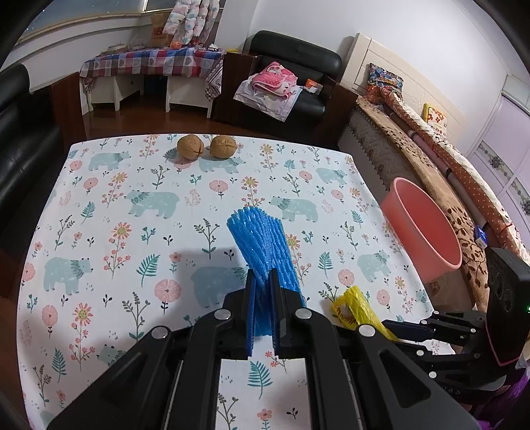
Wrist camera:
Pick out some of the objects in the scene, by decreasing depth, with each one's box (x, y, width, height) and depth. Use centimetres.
orange box: [304, 78, 19, 17], 128.6 cm
colorful pillow: [365, 63, 38, 41], 124.8 cm
black leather armchair: [214, 30, 143, 118], 123.6 cm
plaid tablecloth: [205, 56, 19, 45], 111.3 cm
pink blanket: [251, 62, 46, 36], 107.5 cm
pink trash bin: [381, 178, 81, 105], 36.3 cm

